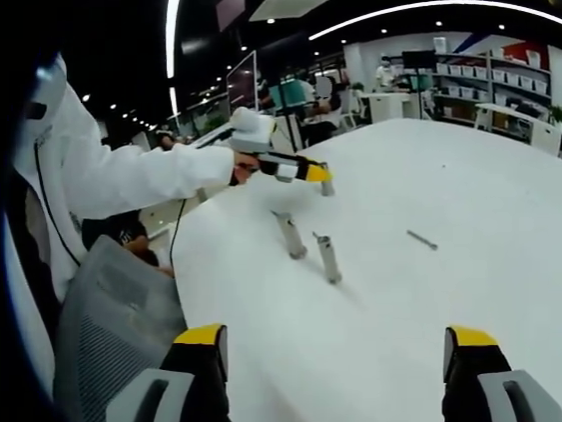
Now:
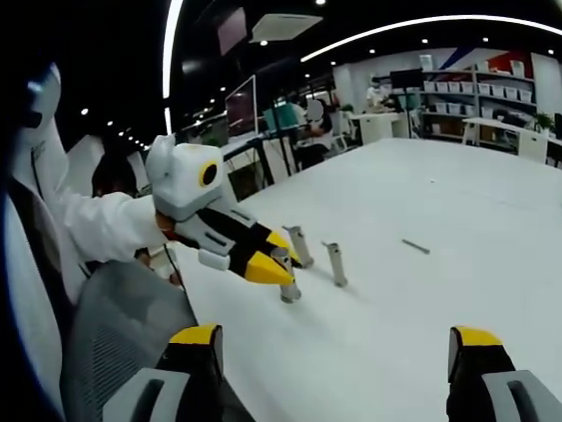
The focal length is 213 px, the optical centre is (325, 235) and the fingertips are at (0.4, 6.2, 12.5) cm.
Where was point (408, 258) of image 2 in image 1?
[411, 253]
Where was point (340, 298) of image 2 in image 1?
[333, 295]
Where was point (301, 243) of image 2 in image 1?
[292, 231]
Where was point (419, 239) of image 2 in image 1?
[425, 232]
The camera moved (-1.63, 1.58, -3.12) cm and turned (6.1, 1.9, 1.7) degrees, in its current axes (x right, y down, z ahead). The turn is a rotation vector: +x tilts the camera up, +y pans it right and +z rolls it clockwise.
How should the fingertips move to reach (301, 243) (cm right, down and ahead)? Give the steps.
Match in image 1: (292, 231)
Lens distortion: small
With the camera's turn undone = (292, 231) rotated by (-6.1, -1.9, -1.7) degrees = (285, 255)
Parallax in x = 285 - 301 = -16 px
Pixels from centre = 285 - 325 = -40 px
Depth = (focal length * move right - pixels from centre * move ahead) / parallax = (213 * (-1.63) - (-40) * (-3.12)) / (-16) = (-347.19 - 124.8) / (-16) = -471.99 / (-16) = 29.5 cm
Right of the camera = (x - centre x) * depth / focal length = (301 - 325) * 29.5 / 213 = -3.3 cm
Down from the camera = (y - centre y) * depth / focal length = (243 - 235) * 29.5 / 213 = 1.1 cm
From the fingertips = (right, down, depth) - fingertips = (-3.3, 1.1, 29.5) - (0.4, 6.2, 12.5) = (-3.7, -5.1, 17.0) cm
Would closing now pinch that exact spot? no
